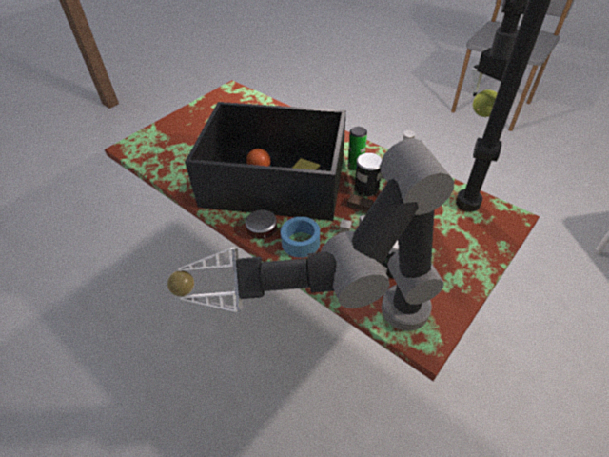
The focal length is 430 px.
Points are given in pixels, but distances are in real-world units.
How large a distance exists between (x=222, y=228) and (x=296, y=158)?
1.197 ft

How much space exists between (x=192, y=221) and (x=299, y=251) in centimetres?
125.7

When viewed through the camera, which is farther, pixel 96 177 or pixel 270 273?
pixel 96 177

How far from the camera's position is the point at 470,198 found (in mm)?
1193

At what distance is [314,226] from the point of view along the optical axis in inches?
44.35

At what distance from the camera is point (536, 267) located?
1.966 m

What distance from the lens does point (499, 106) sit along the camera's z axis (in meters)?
0.989

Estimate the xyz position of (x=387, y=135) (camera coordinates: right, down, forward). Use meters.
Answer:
(0.524, -0.584, 2.687)

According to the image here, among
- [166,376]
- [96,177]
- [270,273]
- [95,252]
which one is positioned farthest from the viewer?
[96,177]

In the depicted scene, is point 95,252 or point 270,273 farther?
point 95,252

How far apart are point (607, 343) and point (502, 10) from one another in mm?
1381

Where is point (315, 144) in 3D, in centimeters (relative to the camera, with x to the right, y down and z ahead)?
(3.5, -27.1, 137.3)

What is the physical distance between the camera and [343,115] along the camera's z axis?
1.259 meters

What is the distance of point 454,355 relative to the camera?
5.521ft

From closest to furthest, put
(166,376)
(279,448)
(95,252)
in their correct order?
(279,448), (166,376), (95,252)

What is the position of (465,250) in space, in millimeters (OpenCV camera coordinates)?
(423, 59, 1119)

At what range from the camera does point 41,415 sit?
156.3 centimetres

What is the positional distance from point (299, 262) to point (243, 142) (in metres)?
0.838

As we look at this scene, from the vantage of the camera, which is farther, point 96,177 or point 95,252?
point 96,177

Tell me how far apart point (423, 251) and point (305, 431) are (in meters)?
1.006

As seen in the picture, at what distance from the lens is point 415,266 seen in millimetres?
819

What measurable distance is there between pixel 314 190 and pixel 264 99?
0.684 m

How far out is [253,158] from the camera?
1299mm
